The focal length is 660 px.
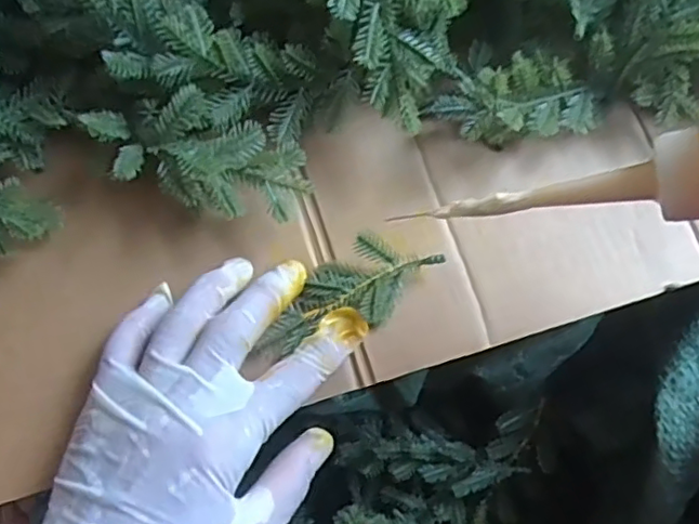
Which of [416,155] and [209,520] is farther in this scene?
[416,155]

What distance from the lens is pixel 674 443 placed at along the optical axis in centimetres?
36.6

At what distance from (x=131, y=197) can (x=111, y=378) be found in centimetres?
9.4

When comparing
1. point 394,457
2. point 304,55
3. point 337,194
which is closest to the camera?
point 304,55

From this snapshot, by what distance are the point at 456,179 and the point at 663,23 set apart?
0.126 meters

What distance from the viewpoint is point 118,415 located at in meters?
0.261

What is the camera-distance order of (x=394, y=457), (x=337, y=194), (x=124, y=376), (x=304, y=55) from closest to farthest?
(x=124, y=376) < (x=304, y=55) < (x=337, y=194) < (x=394, y=457)

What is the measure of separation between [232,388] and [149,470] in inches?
1.70

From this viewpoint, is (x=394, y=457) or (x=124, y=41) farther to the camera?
(x=394, y=457)

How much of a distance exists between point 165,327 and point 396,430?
0.232 m

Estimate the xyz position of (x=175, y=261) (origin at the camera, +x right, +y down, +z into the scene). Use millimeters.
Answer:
(-84, 0, 317)

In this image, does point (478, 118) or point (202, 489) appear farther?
point (478, 118)

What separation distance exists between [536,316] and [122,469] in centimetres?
20.1

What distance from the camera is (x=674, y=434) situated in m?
0.367

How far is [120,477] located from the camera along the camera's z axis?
24.8cm

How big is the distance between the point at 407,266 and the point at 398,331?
32 mm

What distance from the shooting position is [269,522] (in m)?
0.267

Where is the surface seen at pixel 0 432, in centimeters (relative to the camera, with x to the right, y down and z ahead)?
(-15.5, 7.6, 29.2)

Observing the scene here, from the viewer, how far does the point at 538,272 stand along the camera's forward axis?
0.330m

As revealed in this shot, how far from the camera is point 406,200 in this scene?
1.106 ft

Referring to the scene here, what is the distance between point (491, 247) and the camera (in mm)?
331

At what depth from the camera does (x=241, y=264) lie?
310 millimetres

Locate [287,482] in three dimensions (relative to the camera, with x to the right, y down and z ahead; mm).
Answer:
(-26, 93, 277)
